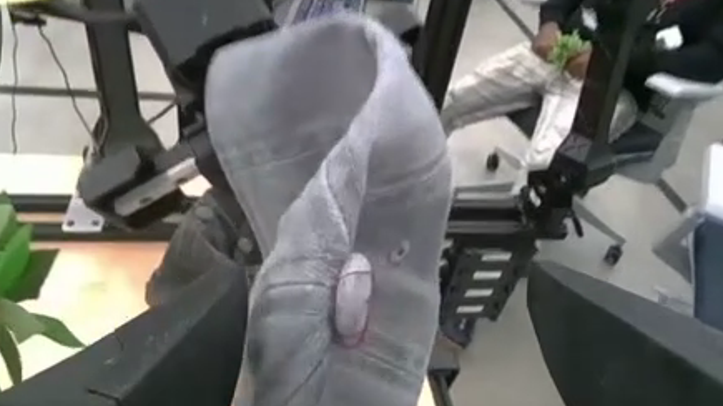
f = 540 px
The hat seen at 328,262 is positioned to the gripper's left.
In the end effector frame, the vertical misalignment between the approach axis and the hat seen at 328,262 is eight millimetres up.
